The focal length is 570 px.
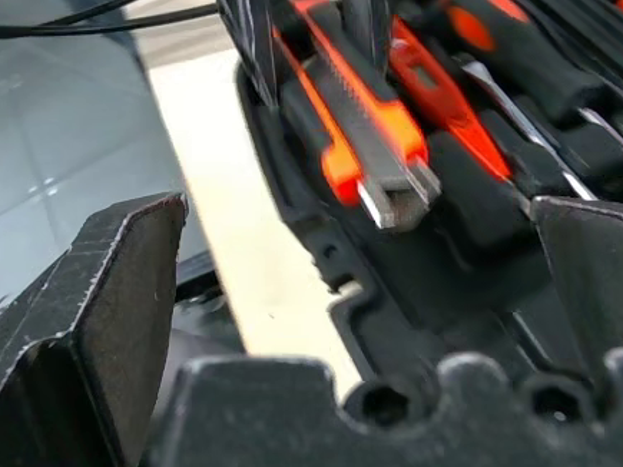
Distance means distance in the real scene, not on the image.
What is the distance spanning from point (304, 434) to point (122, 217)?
4.7 cm

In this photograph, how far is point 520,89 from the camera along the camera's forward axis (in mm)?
229

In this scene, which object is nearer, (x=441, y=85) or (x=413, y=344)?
(x=413, y=344)

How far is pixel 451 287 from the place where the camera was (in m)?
0.191

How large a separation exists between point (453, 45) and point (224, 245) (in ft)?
0.447

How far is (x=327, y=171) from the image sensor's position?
17.4 cm

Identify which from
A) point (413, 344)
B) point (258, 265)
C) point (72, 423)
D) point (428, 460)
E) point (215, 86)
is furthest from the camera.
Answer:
point (215, 86)

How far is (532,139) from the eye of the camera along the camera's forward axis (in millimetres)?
210

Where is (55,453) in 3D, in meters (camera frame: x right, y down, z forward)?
(-0.028, 0.024, 0.063)

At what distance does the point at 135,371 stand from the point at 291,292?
0.457ft

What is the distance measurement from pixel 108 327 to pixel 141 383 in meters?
0.014

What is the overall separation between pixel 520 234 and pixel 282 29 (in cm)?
11.4

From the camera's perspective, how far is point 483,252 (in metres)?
0.195

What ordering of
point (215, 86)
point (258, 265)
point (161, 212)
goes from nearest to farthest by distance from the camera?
point (161, 212) → point (258, 265) → point (215, 86)

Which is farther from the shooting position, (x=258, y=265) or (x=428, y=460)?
(x=258, y=265)

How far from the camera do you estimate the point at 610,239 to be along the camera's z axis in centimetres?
7.9

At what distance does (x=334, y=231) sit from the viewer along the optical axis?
197 millimetres

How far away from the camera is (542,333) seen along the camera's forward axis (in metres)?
0.170

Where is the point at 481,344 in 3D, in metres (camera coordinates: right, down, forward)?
(0.053, 0.034, 0.176)

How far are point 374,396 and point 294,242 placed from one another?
0.170 metres

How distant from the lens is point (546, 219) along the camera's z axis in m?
0.101

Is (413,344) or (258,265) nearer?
(413,344)

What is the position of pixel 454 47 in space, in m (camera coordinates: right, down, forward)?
(0.065, -0.085, 0.251)
